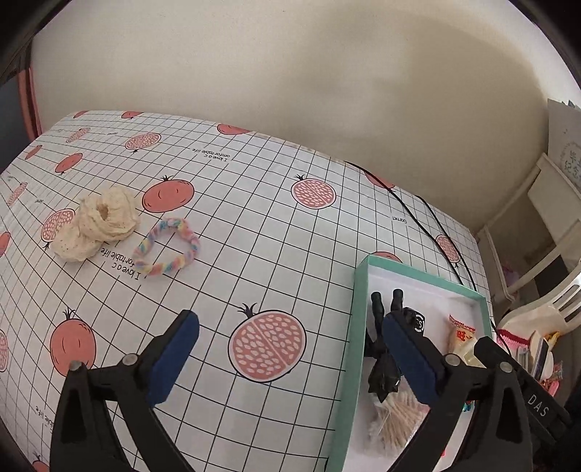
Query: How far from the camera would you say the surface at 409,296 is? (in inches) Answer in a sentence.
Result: The range from the camera to the surface at 409,296 is 9.4in.
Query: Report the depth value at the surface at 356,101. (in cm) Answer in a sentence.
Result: The estimated depth of the surface at 356,101 from the camera is 34.9cm.
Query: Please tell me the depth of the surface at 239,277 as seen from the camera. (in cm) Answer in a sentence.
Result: The camera is separated from the surface at 239,277 by 21.2cm.
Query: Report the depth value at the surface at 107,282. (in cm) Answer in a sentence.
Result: In camera coordinates, the surface at 107,282 has a depth of 16.9cm.
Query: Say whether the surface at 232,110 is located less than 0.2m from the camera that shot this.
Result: no
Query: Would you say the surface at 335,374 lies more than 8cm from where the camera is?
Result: yes
